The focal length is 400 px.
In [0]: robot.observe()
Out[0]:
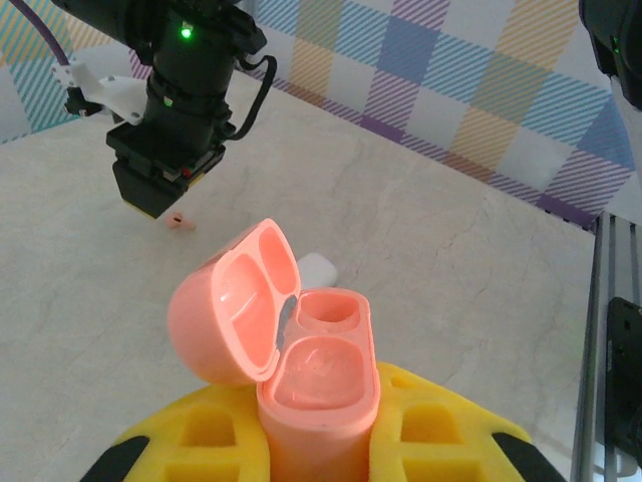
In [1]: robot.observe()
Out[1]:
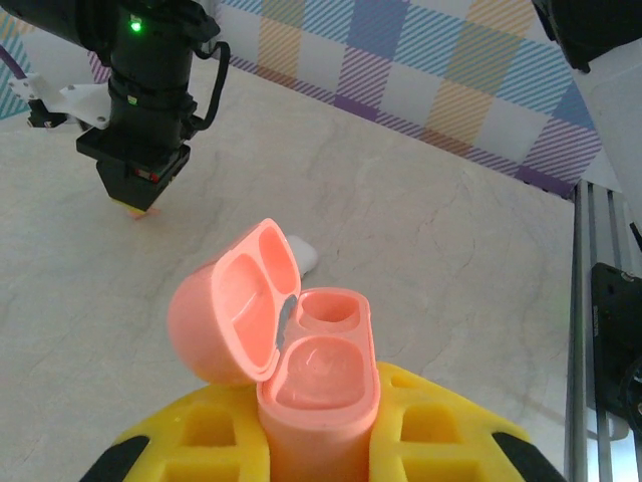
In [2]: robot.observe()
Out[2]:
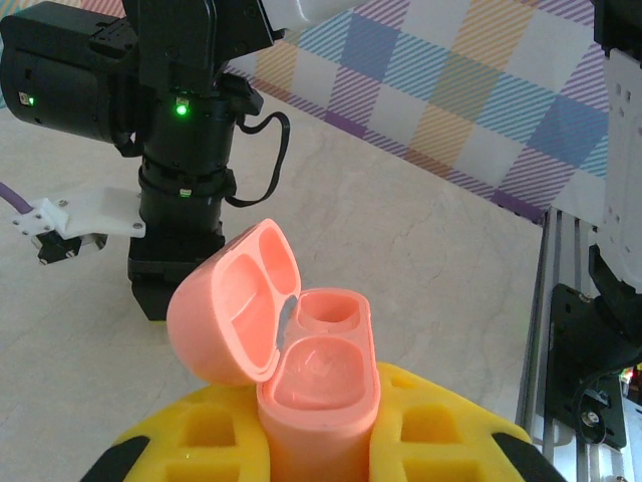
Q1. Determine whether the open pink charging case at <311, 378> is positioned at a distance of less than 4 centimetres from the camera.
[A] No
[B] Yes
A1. A

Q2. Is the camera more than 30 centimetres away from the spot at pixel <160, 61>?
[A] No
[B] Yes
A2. A

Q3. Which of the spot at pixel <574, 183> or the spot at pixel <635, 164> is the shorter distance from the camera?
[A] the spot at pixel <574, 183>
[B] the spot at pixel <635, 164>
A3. B

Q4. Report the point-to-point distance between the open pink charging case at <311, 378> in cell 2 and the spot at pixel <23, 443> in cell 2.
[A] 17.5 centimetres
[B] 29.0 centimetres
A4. B

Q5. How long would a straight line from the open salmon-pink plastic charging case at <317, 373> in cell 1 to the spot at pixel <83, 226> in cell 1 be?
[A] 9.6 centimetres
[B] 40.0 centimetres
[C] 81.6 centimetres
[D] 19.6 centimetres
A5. B

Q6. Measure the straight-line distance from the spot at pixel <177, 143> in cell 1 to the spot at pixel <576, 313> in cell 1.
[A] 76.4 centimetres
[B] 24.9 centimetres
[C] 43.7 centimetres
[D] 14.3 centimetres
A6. C

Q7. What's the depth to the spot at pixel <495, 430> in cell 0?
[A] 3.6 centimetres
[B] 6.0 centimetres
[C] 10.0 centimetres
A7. B

